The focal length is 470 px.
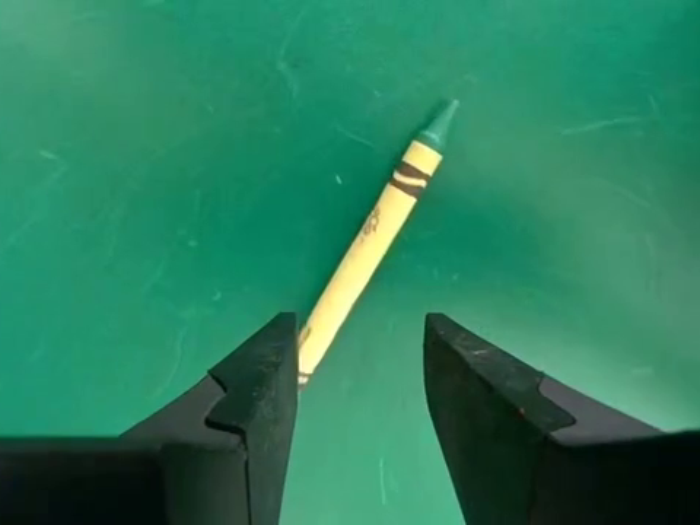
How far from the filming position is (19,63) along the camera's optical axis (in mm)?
116

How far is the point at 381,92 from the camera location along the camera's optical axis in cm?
11.9

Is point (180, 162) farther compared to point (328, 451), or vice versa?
point (328, 451)

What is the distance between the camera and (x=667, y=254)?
0.129 m

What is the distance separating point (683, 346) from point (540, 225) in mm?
54

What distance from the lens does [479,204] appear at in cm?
12.6

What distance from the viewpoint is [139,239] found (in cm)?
12.7

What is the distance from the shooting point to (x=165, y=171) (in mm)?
123

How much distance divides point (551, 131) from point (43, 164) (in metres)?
0.134

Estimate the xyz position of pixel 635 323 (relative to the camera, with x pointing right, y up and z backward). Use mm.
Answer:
(78, -17, -134)

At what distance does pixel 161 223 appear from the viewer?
12.6 centimetres

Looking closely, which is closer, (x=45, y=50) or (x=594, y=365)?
(x=45, y=50)

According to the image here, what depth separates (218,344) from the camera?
13.4 cm

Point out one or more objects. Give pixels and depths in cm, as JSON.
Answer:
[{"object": "yellow crayon", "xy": [371, 232], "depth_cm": 12.5}]

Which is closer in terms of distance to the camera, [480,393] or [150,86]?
[480,393]

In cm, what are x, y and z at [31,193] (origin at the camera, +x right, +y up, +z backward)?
(-8.7, 1.9, -12.4)

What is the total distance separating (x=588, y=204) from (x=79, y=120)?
0.135 meters

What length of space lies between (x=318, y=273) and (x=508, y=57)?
0.237ft
